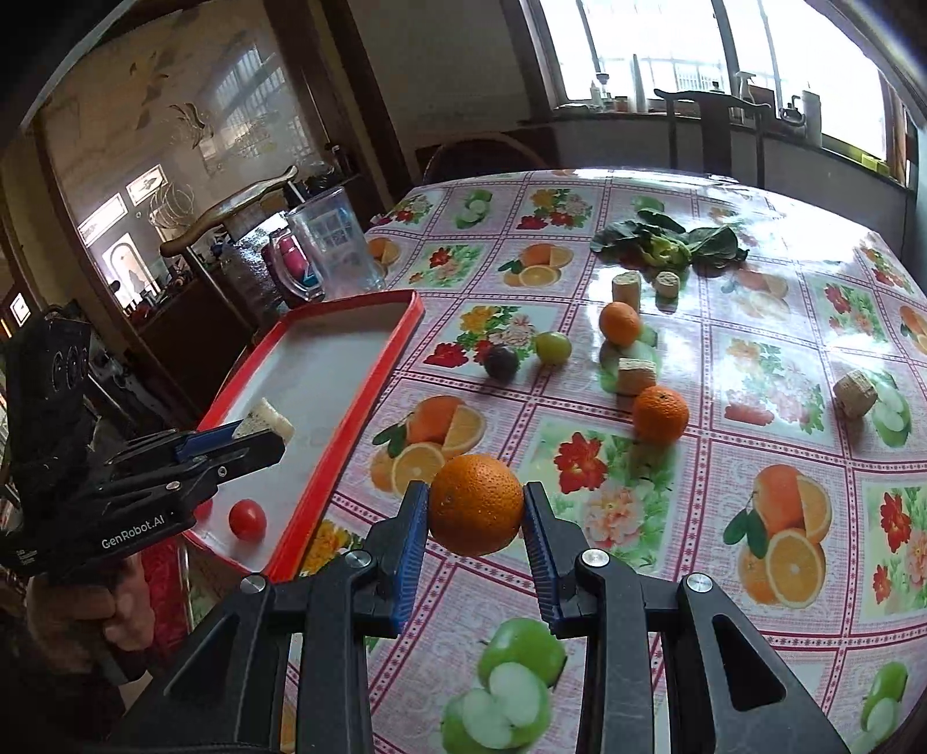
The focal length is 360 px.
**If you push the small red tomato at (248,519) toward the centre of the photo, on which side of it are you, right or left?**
left

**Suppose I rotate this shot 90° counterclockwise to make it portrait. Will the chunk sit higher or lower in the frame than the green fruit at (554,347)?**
lower

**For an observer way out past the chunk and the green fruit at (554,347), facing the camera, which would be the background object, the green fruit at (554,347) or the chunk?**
the chunk

